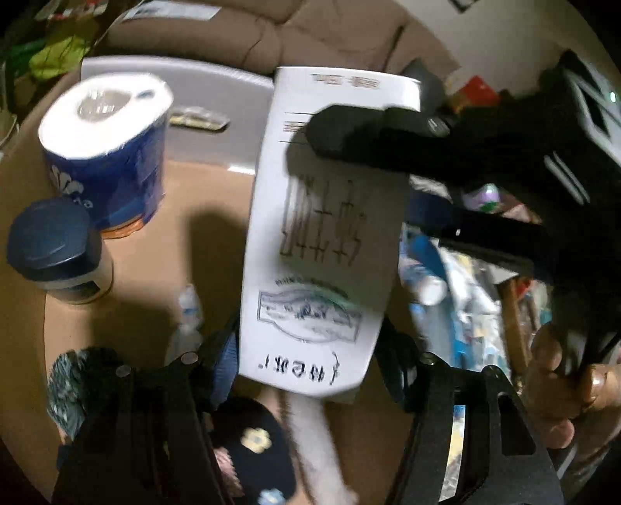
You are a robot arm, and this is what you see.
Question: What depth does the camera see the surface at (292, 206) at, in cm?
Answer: Approx. 8.5 cm

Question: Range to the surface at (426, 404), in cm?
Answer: Approx. 5.5 cm

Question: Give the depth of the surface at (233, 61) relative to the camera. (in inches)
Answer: Approx. 22.0 in

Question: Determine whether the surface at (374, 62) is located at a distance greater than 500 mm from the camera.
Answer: Yep

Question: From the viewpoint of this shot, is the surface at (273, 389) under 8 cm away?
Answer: Nope

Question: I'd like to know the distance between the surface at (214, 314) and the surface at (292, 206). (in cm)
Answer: Approx. 13.7 cm

